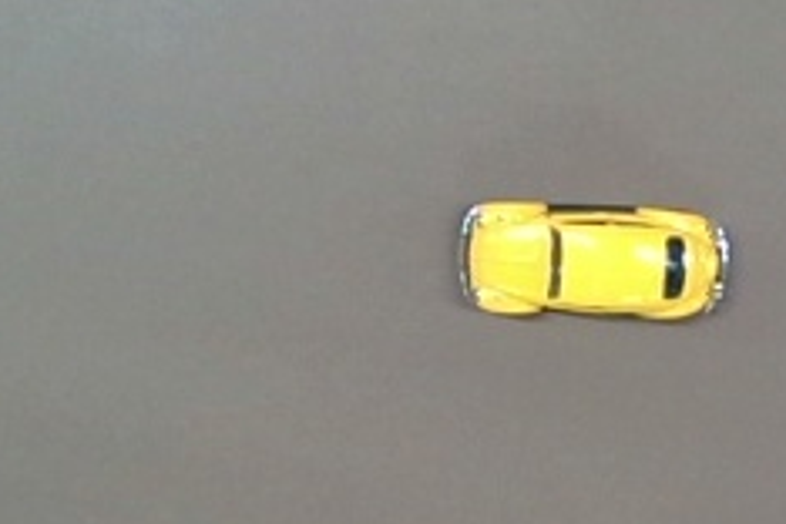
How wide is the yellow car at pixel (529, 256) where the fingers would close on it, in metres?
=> 0.044 metres
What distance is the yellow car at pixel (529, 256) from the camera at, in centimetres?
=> 53.5 centimetres
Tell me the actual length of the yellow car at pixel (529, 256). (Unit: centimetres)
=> 11.1 centimetres
